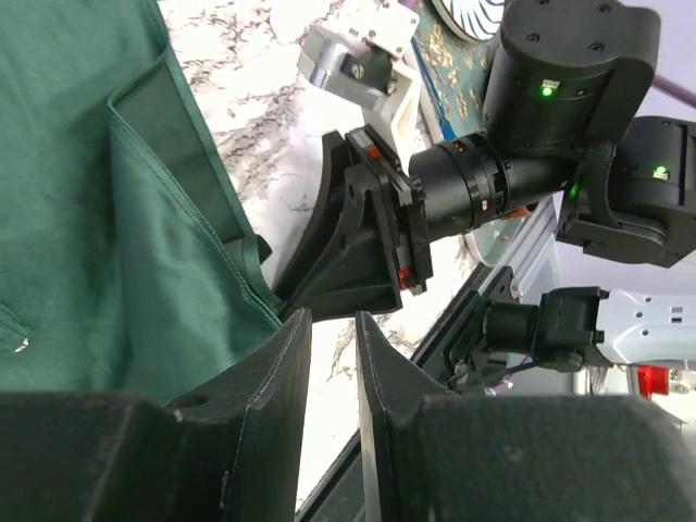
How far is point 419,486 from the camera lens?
37mm

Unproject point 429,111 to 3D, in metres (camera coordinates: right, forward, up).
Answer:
(0.080, 0.437, 0.159)

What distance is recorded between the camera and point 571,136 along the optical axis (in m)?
0.219

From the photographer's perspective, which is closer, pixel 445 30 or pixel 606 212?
pixel 606 212

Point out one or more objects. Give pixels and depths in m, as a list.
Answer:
- napkin [87,218]: 0.215 m

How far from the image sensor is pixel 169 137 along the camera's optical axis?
0.246 m

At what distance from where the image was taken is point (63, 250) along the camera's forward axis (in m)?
0.208

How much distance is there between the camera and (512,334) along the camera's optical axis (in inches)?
19.54

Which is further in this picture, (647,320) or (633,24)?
(647,320)

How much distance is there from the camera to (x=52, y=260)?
0.204 meters

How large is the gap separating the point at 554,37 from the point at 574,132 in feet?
0.167

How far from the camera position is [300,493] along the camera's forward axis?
327 mm

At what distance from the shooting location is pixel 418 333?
0.442m

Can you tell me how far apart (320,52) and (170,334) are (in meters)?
0.150

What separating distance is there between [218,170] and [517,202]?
7.41 inches

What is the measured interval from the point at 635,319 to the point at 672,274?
1.016ft

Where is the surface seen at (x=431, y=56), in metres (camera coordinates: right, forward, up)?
(0.084, 0.444, 0.220)

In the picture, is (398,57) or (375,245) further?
(375,245)
